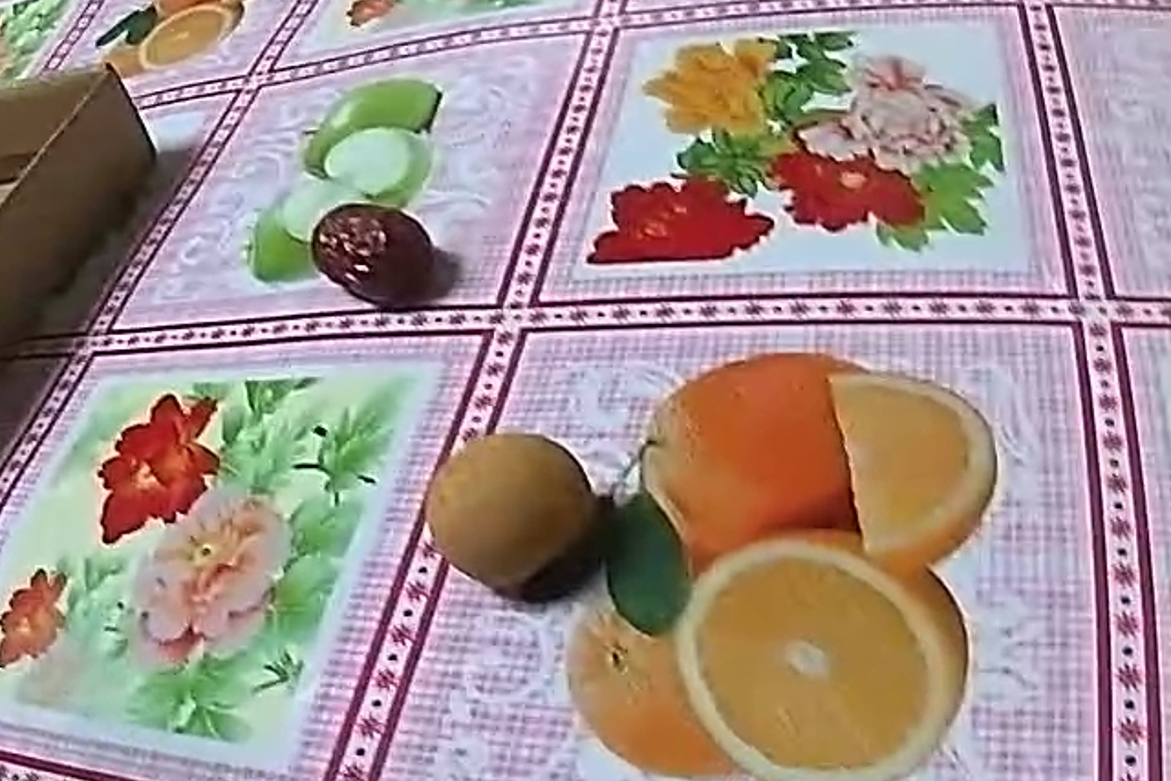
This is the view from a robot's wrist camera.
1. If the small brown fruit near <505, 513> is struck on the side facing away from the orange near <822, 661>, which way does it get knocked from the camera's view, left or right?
right
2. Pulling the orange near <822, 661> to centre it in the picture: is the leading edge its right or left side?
left
